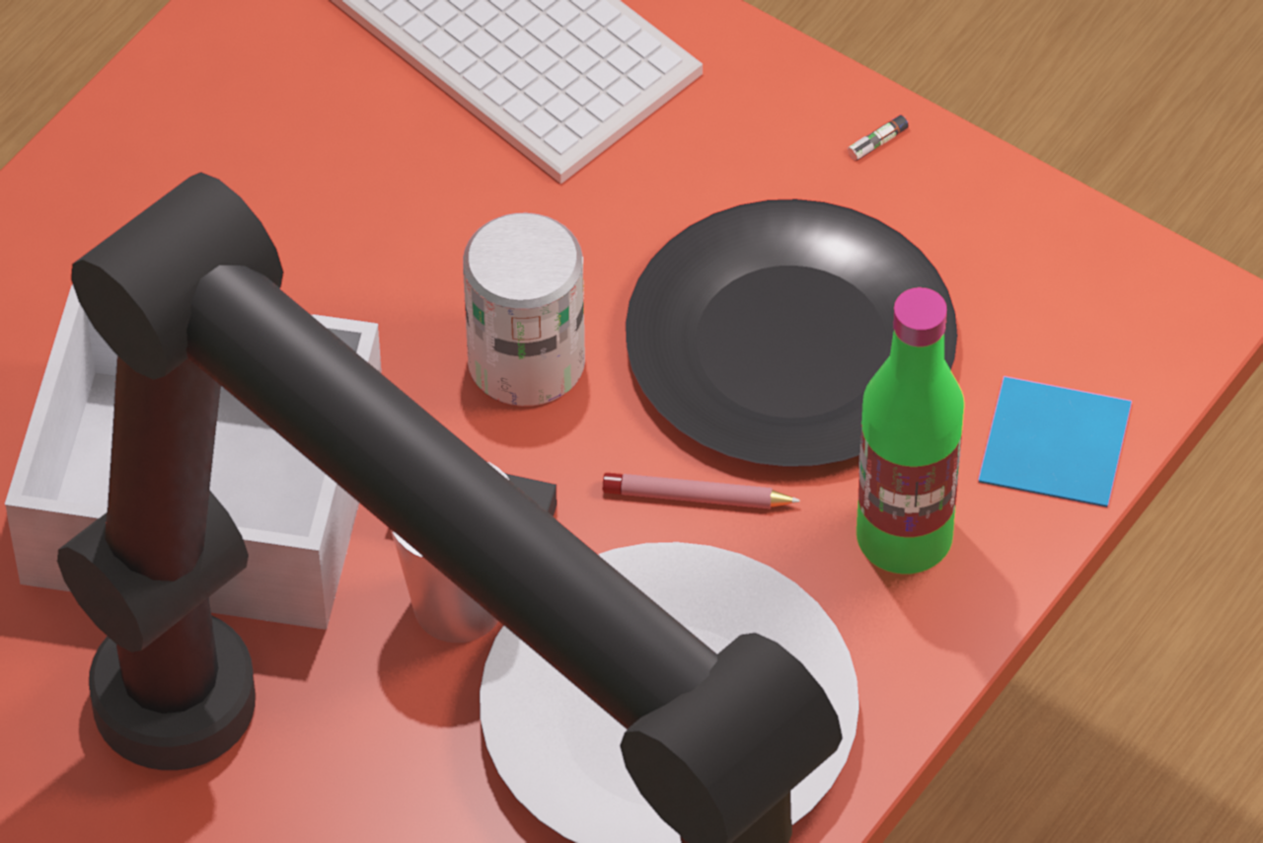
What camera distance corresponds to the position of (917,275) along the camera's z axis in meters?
3.141

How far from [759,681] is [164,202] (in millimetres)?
408

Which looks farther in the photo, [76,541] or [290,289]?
[290,289]

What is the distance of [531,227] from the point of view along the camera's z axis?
3.043 meters

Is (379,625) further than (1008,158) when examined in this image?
No

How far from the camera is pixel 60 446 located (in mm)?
3045

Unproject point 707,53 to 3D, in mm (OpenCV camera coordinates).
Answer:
(51, -243, 3266)

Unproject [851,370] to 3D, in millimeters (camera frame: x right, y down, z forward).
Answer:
(138, -32, 3110)

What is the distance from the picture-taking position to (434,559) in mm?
2475

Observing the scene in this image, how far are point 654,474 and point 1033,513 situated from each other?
0.236m

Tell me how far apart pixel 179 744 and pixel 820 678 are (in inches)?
15.15

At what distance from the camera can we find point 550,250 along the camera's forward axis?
9.950 feet

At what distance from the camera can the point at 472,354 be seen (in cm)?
308.5

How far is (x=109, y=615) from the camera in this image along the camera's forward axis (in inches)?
111.55

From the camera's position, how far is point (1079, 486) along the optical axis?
10.035ft

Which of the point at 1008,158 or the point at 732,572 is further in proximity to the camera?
the point at 1008,158

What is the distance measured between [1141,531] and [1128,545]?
0.017 m
